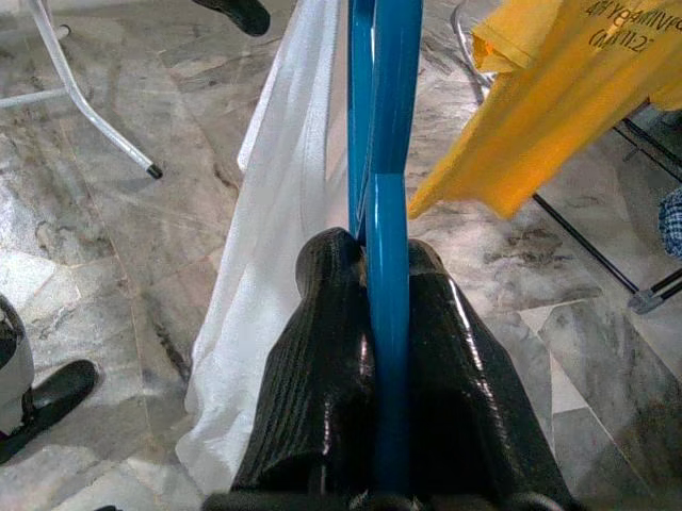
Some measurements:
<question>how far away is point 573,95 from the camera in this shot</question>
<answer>About 74.8 cm.</answer>
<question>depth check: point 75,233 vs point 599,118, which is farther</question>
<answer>Point 75,233.</answer>
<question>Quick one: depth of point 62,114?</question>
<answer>About 104.2 cm.</answer>
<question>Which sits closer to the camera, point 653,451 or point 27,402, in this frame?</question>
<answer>Point 27,402.</answer>
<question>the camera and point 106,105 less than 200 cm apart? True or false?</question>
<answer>True.</answer>
